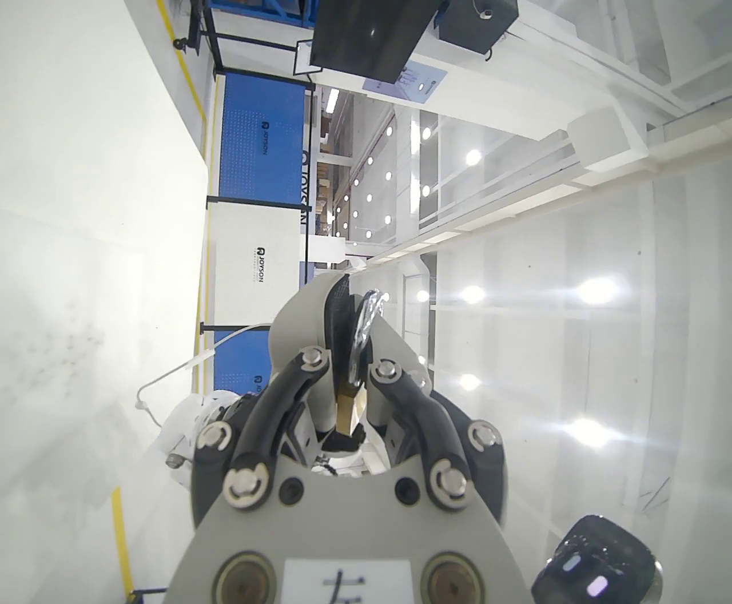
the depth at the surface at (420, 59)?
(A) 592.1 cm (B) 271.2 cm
B
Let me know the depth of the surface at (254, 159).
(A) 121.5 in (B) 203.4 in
A
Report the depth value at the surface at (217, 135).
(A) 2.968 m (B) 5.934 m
A
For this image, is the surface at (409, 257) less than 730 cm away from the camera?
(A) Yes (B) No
B
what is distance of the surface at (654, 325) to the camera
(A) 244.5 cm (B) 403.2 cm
B
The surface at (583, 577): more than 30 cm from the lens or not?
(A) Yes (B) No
A
